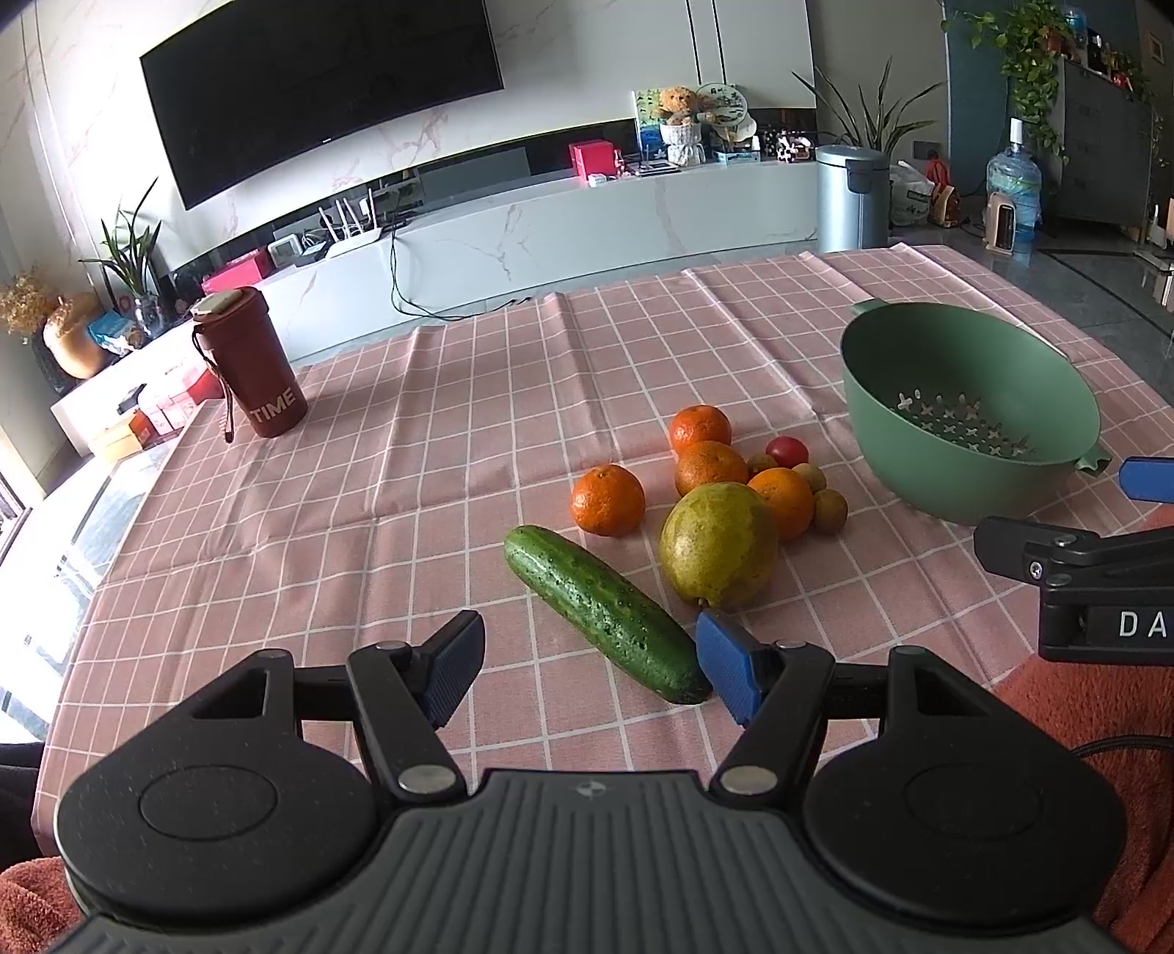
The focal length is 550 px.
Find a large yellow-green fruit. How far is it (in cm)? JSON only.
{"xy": [719, 538], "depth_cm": 25.8}
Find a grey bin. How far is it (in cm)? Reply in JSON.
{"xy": [853, 177], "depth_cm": 129.1}
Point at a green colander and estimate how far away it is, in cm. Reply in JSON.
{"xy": [972, 419], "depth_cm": 35.8}
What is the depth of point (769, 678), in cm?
9.7
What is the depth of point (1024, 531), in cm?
12.3
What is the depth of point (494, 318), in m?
0.62
